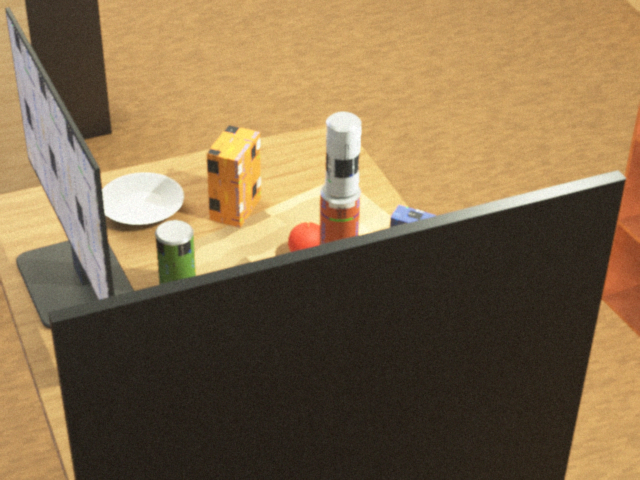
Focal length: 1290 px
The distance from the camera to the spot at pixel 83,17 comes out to 3.64 m.
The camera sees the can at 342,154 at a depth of 2.00 m.
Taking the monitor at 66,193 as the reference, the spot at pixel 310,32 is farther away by 2.28 m.
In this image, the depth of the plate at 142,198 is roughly 2.49 m.
